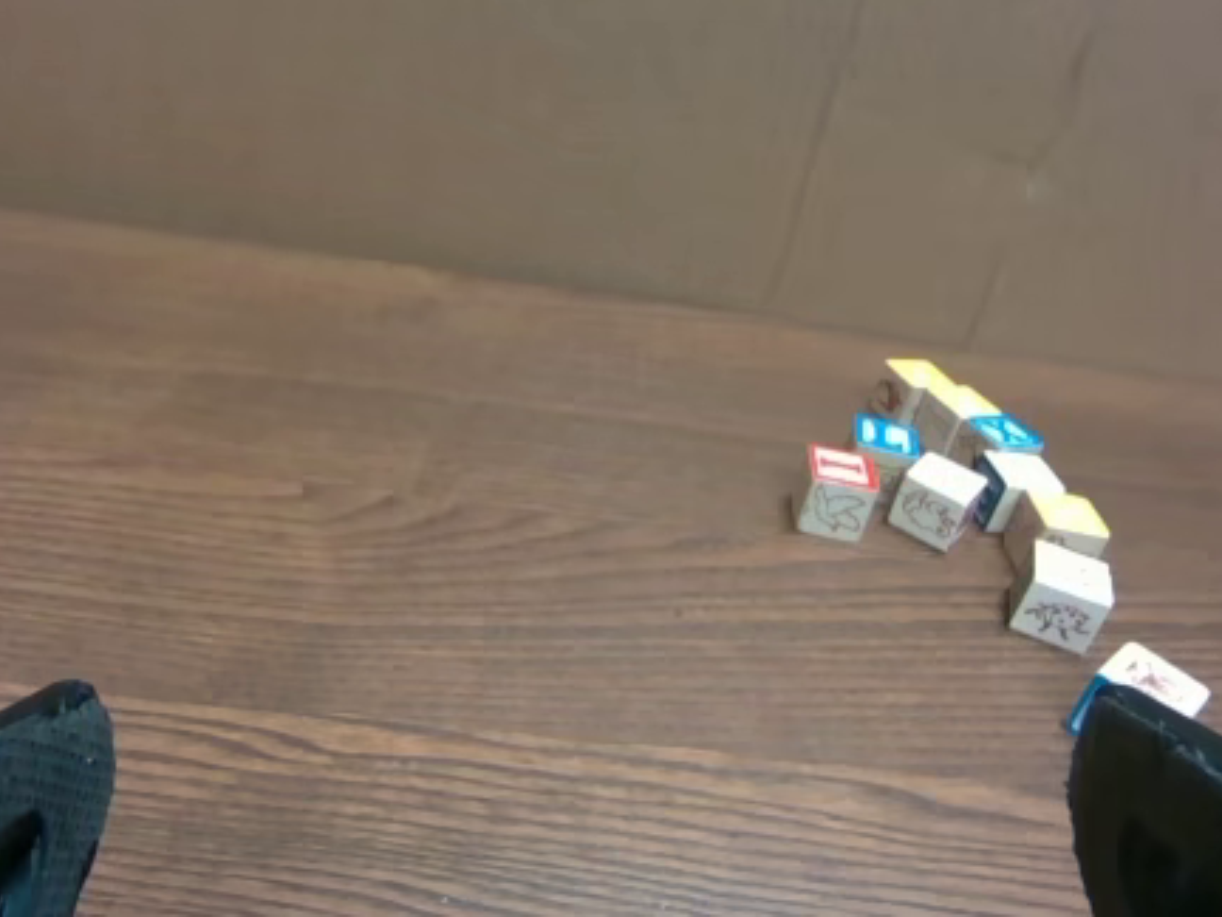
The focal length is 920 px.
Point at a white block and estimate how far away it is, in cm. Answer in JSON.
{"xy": [1062, 587], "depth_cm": 36.6}
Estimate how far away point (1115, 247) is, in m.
0.61
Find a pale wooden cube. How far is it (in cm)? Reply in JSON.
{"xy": [1056, 516], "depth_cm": 40.8}
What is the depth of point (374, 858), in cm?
25.4
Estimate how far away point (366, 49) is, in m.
0.55
